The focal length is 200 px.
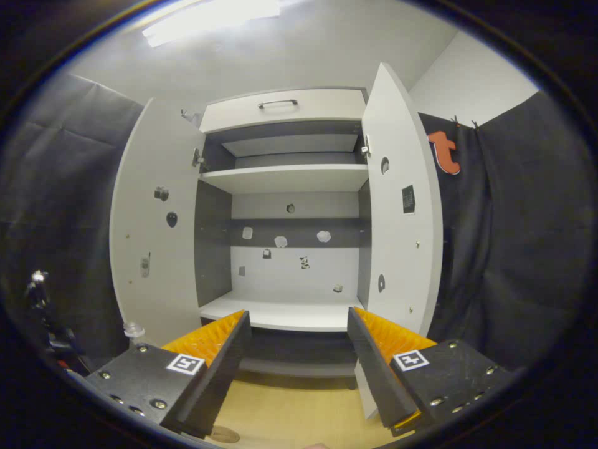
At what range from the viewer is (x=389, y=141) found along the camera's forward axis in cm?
29.5

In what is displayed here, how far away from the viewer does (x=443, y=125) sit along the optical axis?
78.5cm

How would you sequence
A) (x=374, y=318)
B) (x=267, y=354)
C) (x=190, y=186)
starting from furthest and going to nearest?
(x=267, y=354) → (x=190, y=186) → (x=374, y=318)

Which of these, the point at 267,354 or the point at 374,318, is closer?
the point at 374,318

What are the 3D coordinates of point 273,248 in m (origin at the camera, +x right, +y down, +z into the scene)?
(-0.099, 0.104, 0.755)

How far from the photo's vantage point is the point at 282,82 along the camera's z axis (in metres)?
1.521

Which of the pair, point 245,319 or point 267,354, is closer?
point 245,319

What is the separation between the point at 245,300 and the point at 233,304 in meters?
0.059

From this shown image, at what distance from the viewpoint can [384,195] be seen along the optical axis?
0.360 metres

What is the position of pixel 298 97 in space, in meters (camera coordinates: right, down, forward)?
(-0.001, -0.437, 0.494)

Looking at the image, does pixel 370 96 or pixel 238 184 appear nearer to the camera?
pixel 370 96

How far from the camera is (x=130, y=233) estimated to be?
27.5cm

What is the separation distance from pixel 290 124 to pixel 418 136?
0.407m

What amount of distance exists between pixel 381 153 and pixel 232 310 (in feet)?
2.058

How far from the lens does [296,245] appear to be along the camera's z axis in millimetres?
746

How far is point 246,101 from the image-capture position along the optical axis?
0.506 m

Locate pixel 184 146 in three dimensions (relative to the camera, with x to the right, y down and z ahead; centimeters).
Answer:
(-29.5, -23.0, 42.0)

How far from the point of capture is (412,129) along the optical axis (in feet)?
0.670

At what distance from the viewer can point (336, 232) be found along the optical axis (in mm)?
730

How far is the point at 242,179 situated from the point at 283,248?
0.337 metres

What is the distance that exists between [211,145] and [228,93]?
1.691 metres

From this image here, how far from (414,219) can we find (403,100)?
19.6cm

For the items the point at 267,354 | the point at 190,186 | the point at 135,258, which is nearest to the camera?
the point at 135,258
